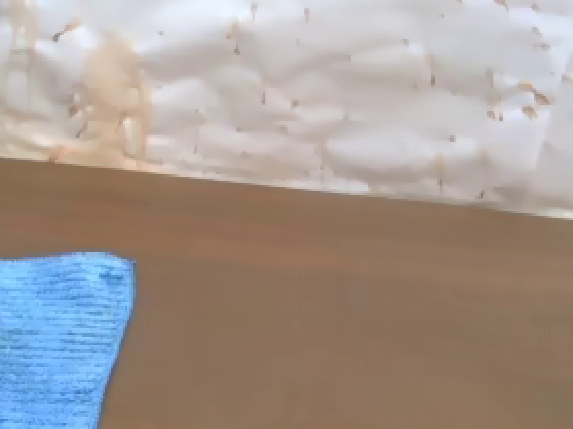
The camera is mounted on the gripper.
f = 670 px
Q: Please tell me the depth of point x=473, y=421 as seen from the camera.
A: It's roughly 0.371 m from the lens.
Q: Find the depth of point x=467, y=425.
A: Somewhere near 0.367 m.
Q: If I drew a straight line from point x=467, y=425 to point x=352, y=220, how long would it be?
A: Straight line: 0.247 m.
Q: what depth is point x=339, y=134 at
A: Looks like 0.618 m.
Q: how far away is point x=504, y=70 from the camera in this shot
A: Roughly 0.600 m.
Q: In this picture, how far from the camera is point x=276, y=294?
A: It's about 0.460 m away.
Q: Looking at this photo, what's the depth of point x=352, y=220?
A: Close to 0.583 m.
